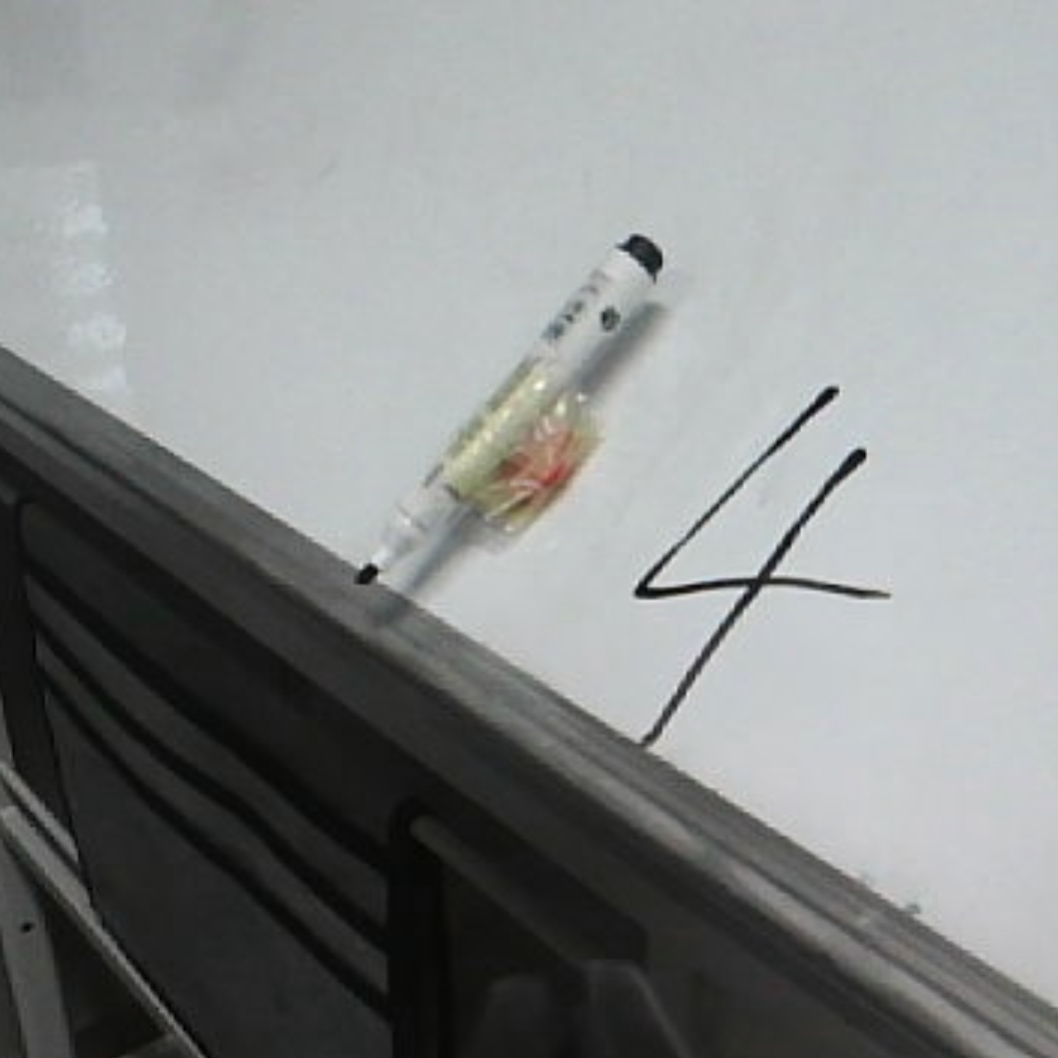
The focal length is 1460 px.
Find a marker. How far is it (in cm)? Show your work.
Location: (621, 283)
Endpoints: (362, 582), (655, 245)
Span in pixels = √((655 - 362)² + (582 - 245)²) = 447 px
Real span ≈ 13.5 cm
Depth = focal length · real span / span in pixels = 1460 · 13.5 / 447 = 44.1 cm
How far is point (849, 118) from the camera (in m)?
0.430
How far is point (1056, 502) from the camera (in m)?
0.340
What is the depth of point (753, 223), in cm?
43.4
